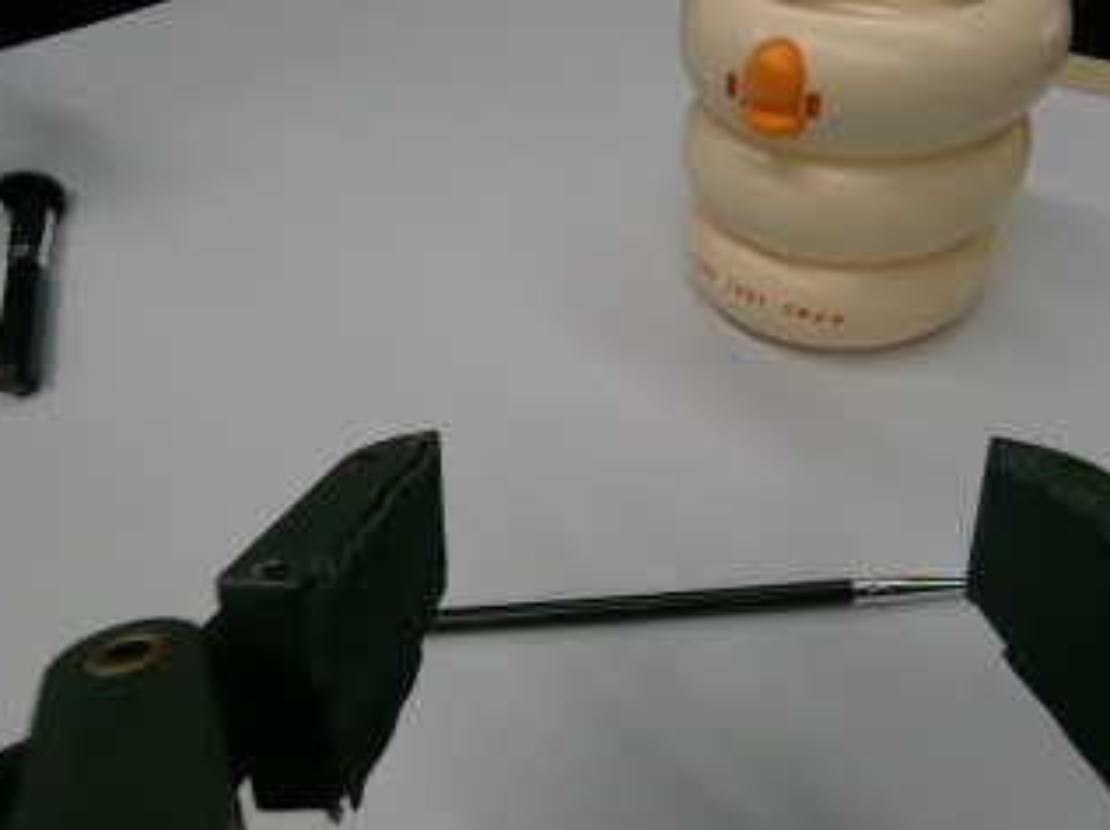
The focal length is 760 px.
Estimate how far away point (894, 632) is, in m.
0.174
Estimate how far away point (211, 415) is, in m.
0.242
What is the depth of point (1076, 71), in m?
0.411
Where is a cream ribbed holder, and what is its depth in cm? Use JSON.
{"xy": [859, 120], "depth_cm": 18.1}
